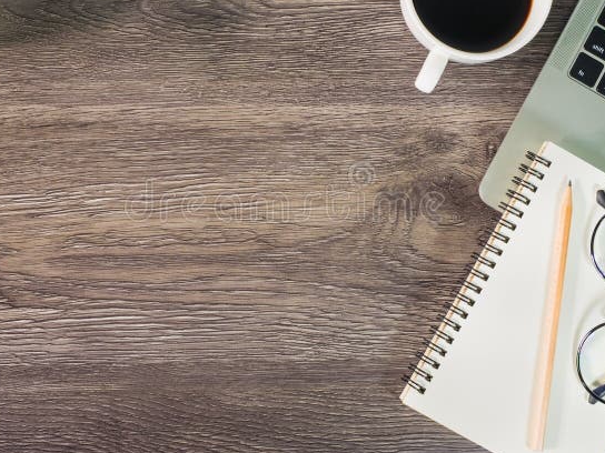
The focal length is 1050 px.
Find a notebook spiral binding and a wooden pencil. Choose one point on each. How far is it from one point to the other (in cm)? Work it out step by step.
Notebook spiral binding: at (477, 273), depth ≈ 66.5 cm
Wooden pencil: at (549, 326), depth ≈ 65.5 cm
Gap in the image plane ≈ 5.4 cm
Depth gap = 66.5 - 65.5 = 1.0 cm
Straight-line distance = sqrt(gap in the image plane^2 + depth gap^2) = sqrt(5.4^2 + 1.0^2) = 5.5 cm
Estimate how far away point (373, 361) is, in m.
0.69
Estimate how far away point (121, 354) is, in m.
0.69
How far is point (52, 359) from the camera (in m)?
0.69
